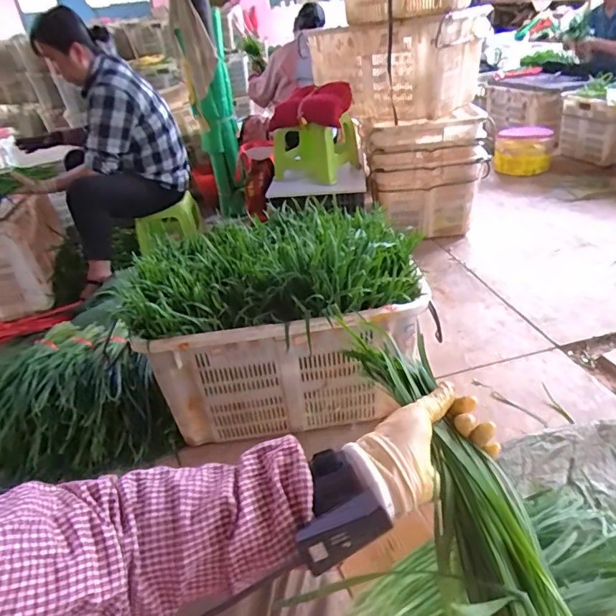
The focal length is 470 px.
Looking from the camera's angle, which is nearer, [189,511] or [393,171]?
[189,511]

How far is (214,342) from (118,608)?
663mm

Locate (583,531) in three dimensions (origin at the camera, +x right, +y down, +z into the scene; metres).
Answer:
(0.387, 0.314, 0.654)

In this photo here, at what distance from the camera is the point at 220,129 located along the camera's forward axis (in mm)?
2191

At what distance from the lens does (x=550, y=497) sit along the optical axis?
702mm

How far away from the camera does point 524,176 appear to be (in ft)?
8.067

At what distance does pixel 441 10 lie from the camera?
1.483 m

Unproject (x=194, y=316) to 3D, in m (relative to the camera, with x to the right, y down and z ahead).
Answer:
(-0.241, 0.018, 0.992)

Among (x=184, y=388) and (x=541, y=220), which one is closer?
(x=184, y=388)

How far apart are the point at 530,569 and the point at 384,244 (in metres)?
0.777

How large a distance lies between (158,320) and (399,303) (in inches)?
20.07

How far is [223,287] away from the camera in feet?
3.398

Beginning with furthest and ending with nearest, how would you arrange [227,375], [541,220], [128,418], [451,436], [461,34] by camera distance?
[541,220], [461,34], [128,418], [227,375], [451,436]

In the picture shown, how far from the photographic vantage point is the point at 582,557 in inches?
24.24

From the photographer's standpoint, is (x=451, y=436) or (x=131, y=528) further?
(x=451, y=436)

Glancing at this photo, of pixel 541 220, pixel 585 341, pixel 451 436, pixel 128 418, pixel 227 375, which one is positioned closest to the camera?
pixel 451 436

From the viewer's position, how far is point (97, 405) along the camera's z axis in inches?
46.06

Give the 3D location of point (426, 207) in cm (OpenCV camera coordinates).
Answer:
(48.3, -41.3, 190.4)

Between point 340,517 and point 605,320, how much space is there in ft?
4.613

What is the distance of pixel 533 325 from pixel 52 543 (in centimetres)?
145.5

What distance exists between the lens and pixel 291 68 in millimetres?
2101

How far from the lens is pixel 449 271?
1.813 meters

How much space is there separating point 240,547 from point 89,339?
1.231 meters
